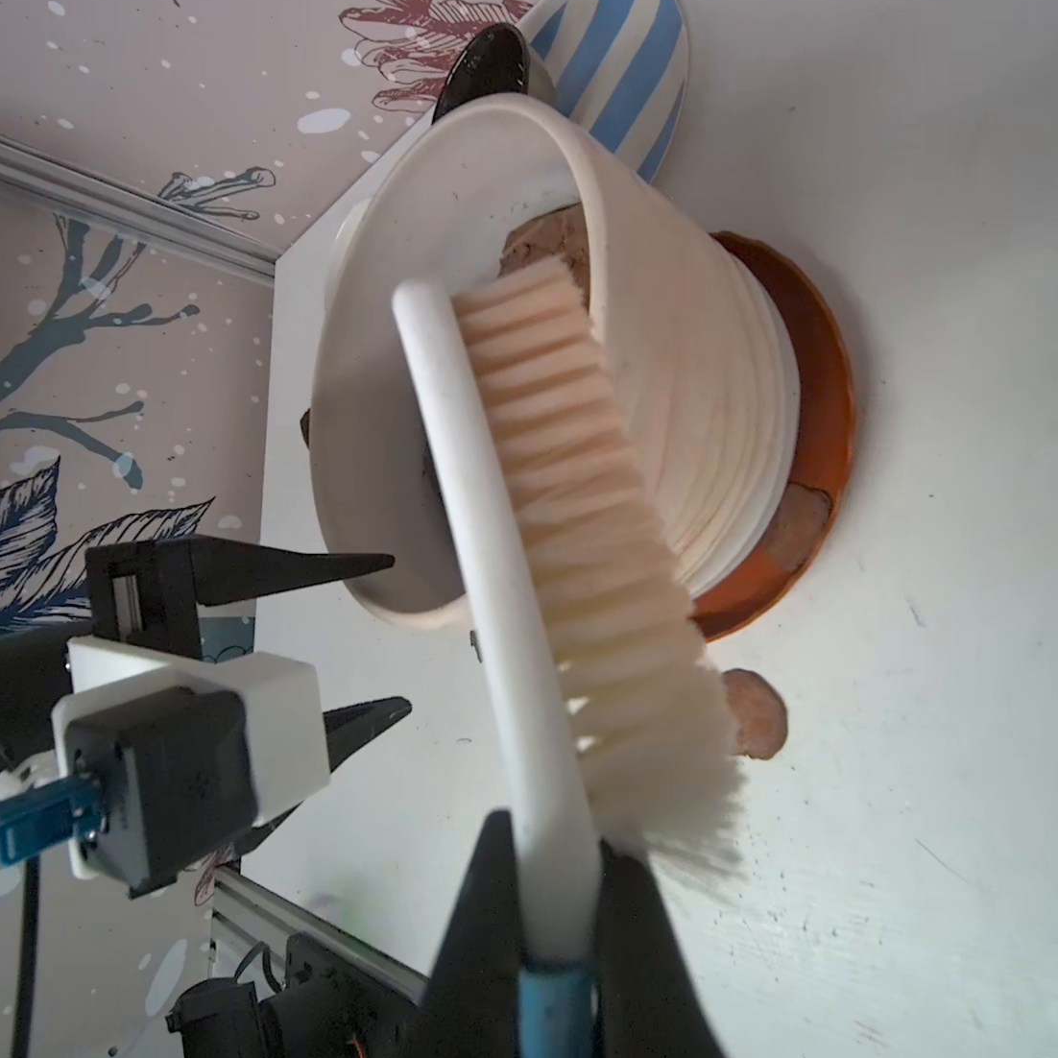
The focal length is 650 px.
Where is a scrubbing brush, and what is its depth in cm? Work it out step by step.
Pixel: (619, 766)
Edge pixels: (485, 669), (698, 632)
Apparent size = sqrt((698 - 485)^2 + (669 - 632)^2) = 216 px
Actual size: about 3.1 cm
Distance from the camera = focal length * actual size / apparent size = 650 * 3.1 / 216 = 9.3 cm
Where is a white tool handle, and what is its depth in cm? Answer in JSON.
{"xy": [555, 834], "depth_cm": 7.6}
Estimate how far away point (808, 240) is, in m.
0.341
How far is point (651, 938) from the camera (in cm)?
6.9
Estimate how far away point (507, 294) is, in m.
0.106
